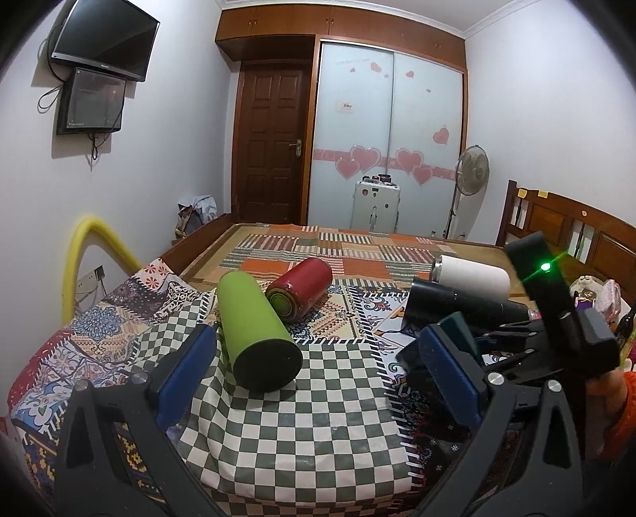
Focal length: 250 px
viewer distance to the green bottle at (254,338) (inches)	8
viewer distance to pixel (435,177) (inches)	84
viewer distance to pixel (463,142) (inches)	78
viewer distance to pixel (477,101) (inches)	64
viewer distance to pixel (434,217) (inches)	90
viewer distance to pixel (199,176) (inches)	82
